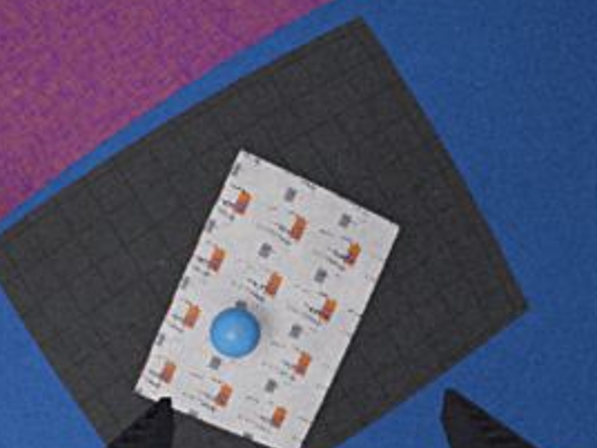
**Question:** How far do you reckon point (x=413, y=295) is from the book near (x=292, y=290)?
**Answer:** 4.3 inches.

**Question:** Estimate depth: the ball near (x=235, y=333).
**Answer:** 15.5 inches.

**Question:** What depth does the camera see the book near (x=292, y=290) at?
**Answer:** 17.4 inches.

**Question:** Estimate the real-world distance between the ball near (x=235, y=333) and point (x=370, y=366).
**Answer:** 5.4 inches.

